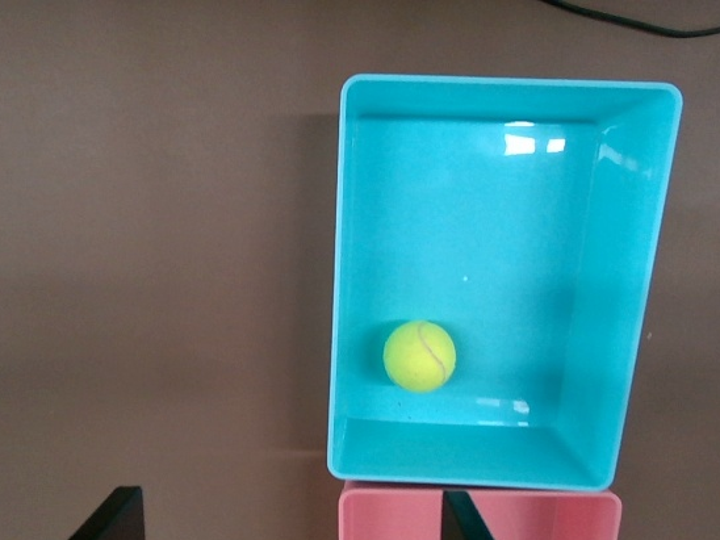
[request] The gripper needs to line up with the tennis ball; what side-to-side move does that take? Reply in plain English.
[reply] The off-center distance of the tennis ball from the gripper centerline is 90 mm to the right.
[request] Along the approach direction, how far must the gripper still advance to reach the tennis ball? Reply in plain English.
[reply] For the fingertips to be even with the tennis ball, the arm must advance 281 mm.
